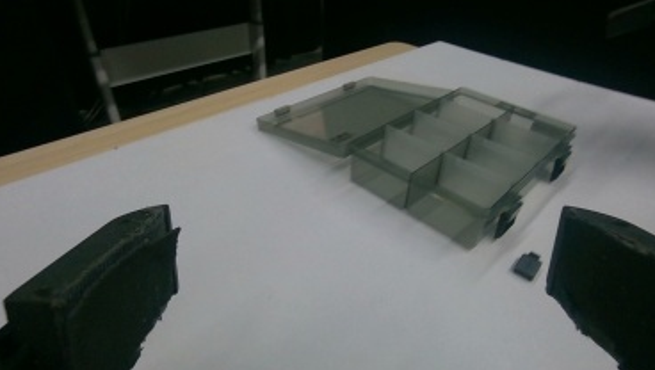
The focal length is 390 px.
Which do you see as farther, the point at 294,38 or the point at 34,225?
the point at 294,38

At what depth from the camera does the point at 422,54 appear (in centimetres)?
66.2

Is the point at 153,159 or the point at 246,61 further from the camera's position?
the point at 246,61

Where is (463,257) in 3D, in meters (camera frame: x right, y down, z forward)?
(0.104, 0.055, 0.292)

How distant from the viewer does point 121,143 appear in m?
0.422

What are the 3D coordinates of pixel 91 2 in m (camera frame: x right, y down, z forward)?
(-0.974, -0.754, 1.601)

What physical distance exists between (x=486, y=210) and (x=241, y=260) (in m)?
0.180

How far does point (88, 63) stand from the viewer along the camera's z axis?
1.508 m

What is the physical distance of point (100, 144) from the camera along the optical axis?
418mm

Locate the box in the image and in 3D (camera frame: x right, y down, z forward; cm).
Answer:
(435, 150), at (9.3, -3.0, 33.6)

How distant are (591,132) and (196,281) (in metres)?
0.470

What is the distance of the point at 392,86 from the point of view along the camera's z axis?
1.712ft

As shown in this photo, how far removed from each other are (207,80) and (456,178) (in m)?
2.147

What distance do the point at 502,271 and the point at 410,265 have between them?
0.068 m

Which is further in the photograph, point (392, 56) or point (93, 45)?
point (93, 45)

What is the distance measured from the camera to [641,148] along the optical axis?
1.431ft

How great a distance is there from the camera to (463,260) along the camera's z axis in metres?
0.289

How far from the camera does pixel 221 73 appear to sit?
2294 mm
